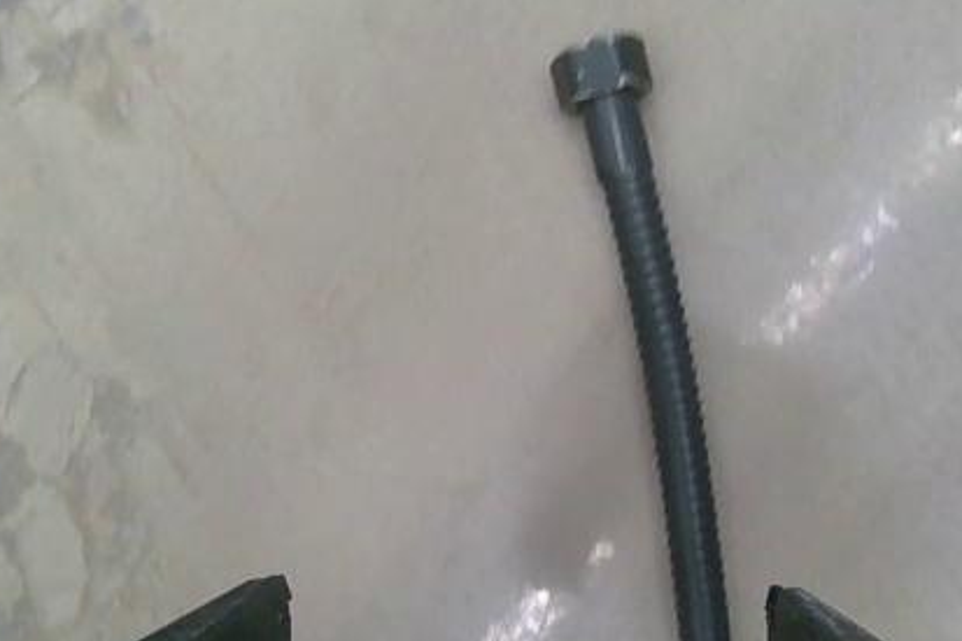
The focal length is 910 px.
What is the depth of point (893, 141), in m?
0.221
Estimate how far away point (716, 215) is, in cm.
23.0
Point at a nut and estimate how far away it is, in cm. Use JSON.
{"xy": [604, 71], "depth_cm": 21.6}
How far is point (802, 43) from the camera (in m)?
0.223
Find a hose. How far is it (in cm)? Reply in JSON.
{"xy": [678, 462], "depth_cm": 22.7}
